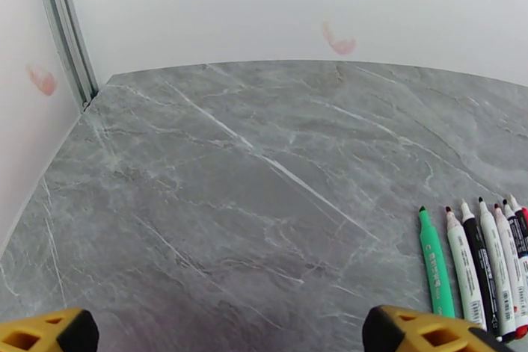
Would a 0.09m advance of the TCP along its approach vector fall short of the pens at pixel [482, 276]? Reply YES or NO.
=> NO
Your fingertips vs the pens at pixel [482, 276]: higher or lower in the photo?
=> lower
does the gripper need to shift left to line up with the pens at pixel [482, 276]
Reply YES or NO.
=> NO
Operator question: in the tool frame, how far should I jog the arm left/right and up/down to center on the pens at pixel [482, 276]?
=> 0.180m to the right / 0.054m down
